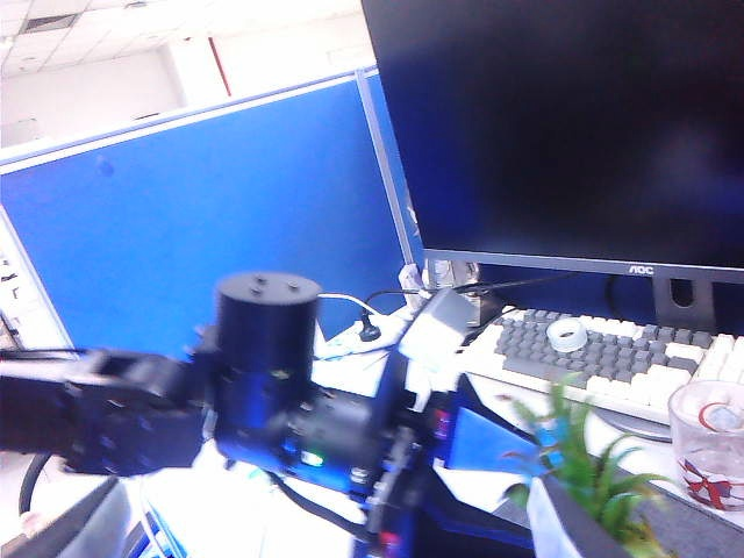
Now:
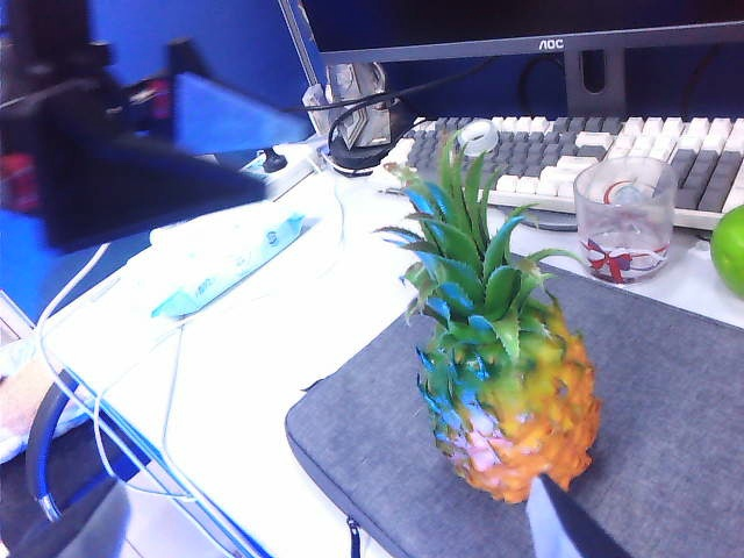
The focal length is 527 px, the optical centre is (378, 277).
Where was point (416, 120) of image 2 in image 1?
[506, 307]
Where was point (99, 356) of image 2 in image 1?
[192, 510]
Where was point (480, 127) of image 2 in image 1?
[569, 324]
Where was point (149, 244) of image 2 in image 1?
hidden
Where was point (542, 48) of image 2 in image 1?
[632, 271]
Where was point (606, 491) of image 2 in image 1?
out of view
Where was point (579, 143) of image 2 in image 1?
[669, 353]
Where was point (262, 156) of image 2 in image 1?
[358, 324]
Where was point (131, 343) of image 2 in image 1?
[224, 501]
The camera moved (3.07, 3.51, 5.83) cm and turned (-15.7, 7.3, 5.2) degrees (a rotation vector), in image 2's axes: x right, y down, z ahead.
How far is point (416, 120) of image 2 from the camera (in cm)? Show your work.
Same point in image 1: (506, 307)
Lens distortion: small
Without the rotation = (506, 307) rotated by (15.7, -7.3, -5.2) degrees = (434, 153)
Disparity in y = 153 - 120 = 33 px
Pixels from centre = 153 - 277 = -124 px
Depth = (focal length × move down - pixels from centre × move ahead) / disparity = (527 × 3.51 - (-124) × 5.83) / 33 = (1849.77 - (-722.92)) / 33 = 2572.69 / 33 = 78.0 cm
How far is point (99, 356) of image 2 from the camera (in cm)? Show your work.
Same point in image 1: (192, 510)
Lens distortion: small
Without the rotation = (192, 510) rotated by (15.7, -7.3, -5.2) degrees = (147, 378)
Disparity in x = 147 - 99 = 48 px
Pixels from centre = 147 - 378 = -231 px
Depth = (focal length × move right - pixels from centre × move ahead) / disparity = (527 × 3.07 - (-231) × 5.83) / 48 = (1617.89 - (-1346.73)) / 48 = 2964.62 / 48 = 61.8 cm
